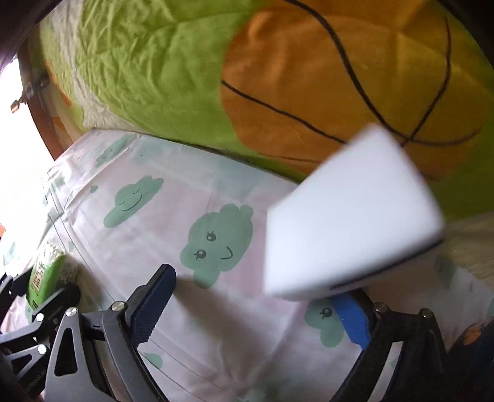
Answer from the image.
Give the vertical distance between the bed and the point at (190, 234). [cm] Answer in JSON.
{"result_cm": 0.0}

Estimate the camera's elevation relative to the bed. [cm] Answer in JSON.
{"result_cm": 12.2}

